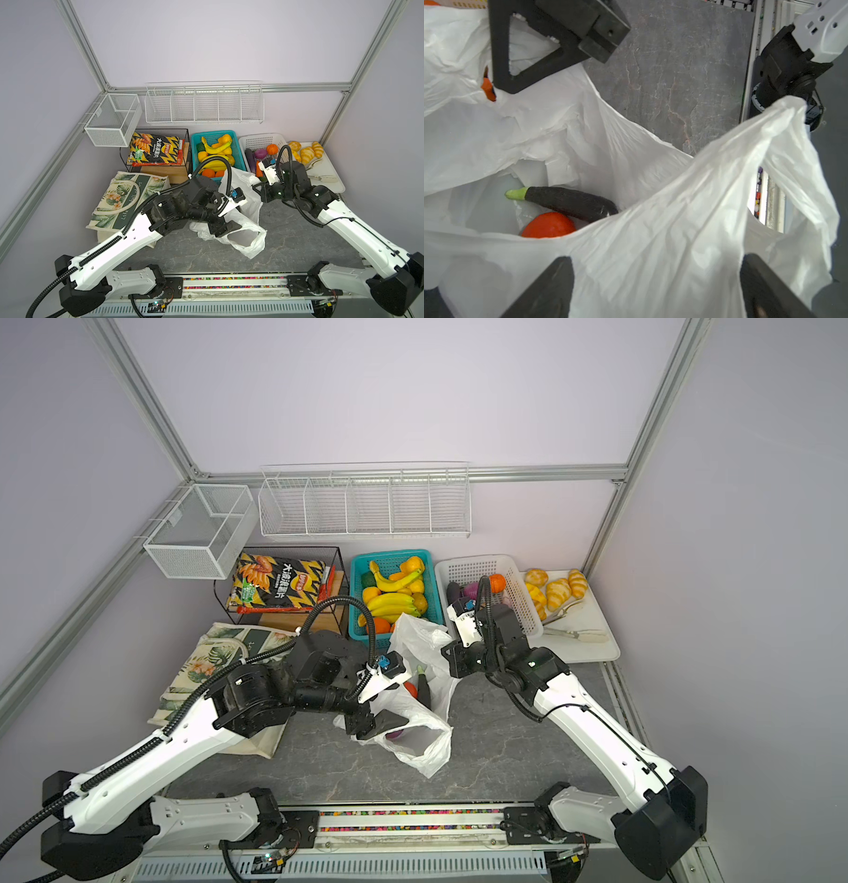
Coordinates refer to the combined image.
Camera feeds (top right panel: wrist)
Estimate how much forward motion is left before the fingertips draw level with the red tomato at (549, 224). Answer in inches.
6.5 inches

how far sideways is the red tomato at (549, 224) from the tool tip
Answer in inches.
left: 5.2 inches

